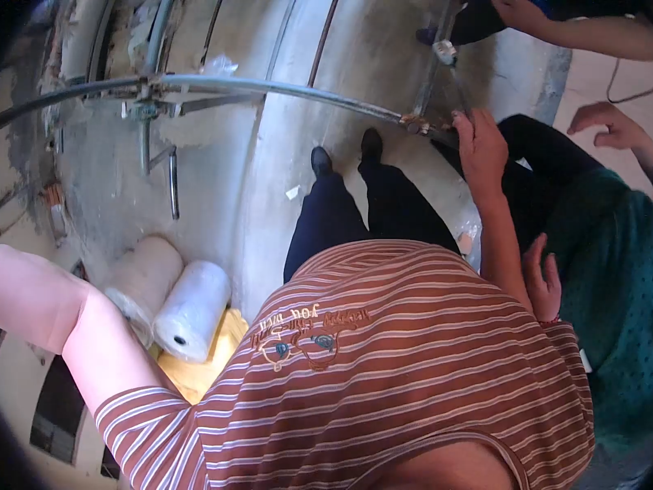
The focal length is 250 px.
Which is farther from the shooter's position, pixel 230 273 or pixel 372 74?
pixel 230 273

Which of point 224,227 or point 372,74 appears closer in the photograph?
point 372,74

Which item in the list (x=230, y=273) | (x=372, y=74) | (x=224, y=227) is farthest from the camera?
(x=230, y=273)

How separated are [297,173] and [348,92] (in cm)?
54.2

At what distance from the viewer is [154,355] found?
142.2 cm

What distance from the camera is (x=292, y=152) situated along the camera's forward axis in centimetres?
129.8

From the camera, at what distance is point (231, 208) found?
1642mm

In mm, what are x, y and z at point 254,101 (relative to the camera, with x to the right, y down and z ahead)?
(-408, -787, 1187)

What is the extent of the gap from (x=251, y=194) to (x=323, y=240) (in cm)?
107.0

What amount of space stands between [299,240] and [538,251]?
1.603ft

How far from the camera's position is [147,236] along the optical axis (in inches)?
67.77

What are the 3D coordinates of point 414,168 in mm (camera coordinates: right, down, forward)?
(414, -363, 1096)

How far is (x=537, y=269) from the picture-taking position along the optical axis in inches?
10.72

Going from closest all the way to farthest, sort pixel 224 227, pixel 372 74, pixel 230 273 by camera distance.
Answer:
pixel 372 74 → pixel 224 227 → pixel 230 273

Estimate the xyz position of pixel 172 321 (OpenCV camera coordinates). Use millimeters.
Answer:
(-1019, 502, 1375)

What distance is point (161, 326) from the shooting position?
1401 millimetres

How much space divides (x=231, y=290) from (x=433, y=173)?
1.742 m

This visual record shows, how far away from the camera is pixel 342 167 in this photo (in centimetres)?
114.1

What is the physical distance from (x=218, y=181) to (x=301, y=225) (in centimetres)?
118.0

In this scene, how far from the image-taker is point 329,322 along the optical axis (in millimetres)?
209

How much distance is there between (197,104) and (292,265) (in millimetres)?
1276

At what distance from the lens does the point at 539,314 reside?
0.918ft
